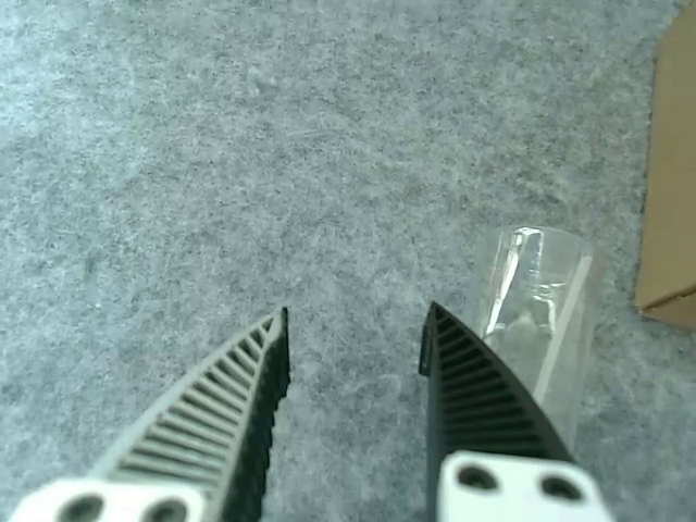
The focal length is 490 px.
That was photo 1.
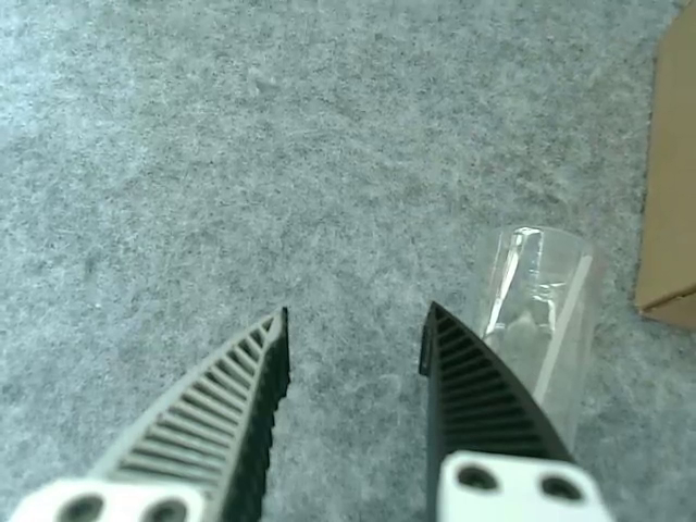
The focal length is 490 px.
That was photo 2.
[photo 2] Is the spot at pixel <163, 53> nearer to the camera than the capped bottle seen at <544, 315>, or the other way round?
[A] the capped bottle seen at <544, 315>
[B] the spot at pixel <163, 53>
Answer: [A] the capped bottle seen at <544, 315>
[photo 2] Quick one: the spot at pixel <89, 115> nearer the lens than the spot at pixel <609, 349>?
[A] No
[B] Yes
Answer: [A] No
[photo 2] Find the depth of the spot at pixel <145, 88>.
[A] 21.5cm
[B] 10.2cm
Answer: [A] 21.5cm
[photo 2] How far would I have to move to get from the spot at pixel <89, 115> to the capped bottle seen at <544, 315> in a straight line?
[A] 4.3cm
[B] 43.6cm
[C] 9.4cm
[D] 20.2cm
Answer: [D] 20.2cm
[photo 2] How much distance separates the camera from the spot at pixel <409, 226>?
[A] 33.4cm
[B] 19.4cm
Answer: [B] 19.4cm
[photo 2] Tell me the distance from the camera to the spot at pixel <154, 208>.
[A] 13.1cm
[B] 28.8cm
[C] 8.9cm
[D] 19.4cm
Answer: [D] 19.4cm
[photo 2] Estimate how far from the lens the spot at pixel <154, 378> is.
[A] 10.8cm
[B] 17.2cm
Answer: [B] 17.2cm
